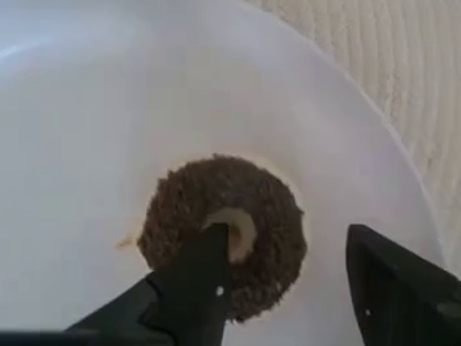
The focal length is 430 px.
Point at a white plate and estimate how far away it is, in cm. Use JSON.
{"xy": [17, 112], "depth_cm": 14.0}
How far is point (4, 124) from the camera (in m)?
0.139
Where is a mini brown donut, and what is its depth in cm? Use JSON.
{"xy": [218, 188], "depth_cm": 12.1}
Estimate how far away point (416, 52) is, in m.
0.150
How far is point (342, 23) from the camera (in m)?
0.152
